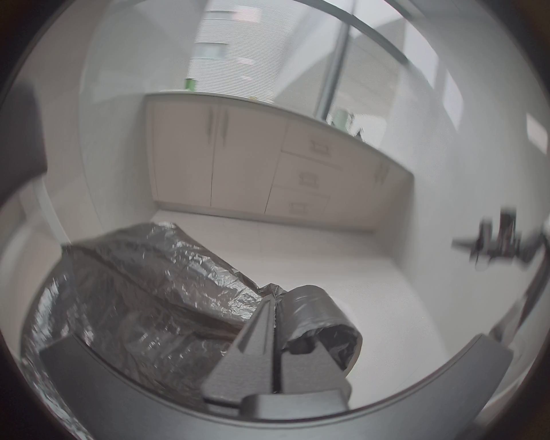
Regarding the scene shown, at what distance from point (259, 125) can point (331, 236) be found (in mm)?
1026

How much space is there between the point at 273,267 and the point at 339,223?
0.733 m

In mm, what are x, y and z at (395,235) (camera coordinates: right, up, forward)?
(1159, -146, 1180)

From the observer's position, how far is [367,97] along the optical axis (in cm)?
105.9

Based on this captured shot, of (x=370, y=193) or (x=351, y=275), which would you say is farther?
(x=370, y=193)

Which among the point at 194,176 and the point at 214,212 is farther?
the point at 214,212

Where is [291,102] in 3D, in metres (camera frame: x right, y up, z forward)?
(0.151, 1.045, 1.101)

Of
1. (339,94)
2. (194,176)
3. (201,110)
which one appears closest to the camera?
(201,110)

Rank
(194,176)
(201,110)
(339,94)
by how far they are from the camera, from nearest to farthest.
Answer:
1. (201,110)
2. (194,176)
3. (339,94)

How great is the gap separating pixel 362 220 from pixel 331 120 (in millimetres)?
931

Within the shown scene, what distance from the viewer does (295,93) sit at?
1052 millimetres

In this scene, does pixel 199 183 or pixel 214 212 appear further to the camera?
pixel 214 212

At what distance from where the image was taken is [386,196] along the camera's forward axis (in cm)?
113.2

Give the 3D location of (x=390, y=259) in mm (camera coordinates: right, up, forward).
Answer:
(1131, -377, 1194)

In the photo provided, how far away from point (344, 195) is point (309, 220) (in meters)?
0.330

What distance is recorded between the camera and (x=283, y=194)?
0.982 m

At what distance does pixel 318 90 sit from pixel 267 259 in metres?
1.489

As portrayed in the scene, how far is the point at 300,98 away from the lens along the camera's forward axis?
1084mm

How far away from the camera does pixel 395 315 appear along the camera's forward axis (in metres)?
0.688

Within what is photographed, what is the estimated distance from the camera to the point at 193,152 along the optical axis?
2.373 feet

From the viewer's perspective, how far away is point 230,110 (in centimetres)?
63.4

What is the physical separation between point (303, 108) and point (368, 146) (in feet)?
2.300

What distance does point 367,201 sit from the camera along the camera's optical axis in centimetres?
112.8
